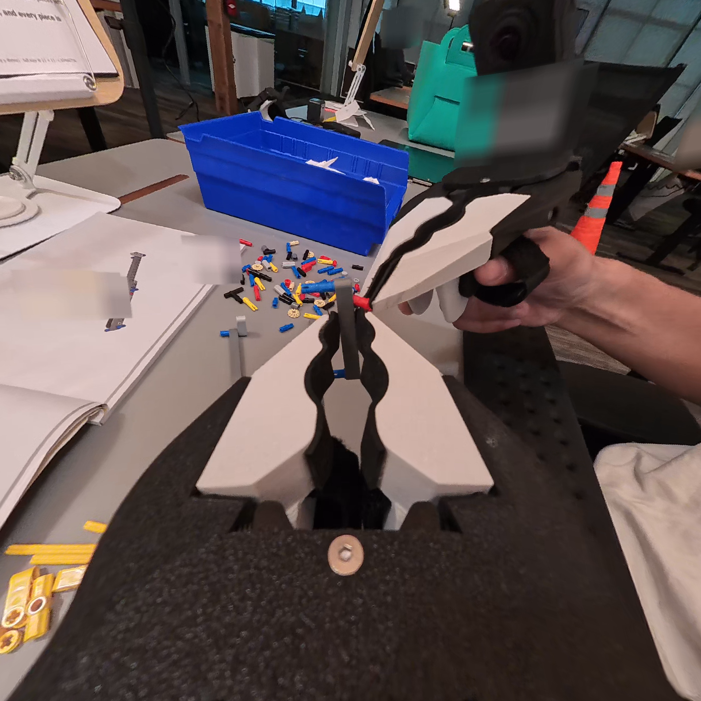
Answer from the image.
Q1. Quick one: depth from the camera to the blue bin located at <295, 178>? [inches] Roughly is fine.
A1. 15 in

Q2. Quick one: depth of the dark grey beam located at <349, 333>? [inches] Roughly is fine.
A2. 6 in

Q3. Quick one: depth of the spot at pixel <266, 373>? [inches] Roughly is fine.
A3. 4 in

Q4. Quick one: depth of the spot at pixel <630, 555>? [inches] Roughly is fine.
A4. 9 in

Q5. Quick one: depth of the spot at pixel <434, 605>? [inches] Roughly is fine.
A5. 2 in

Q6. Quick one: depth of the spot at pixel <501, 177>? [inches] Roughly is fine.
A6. 7 in

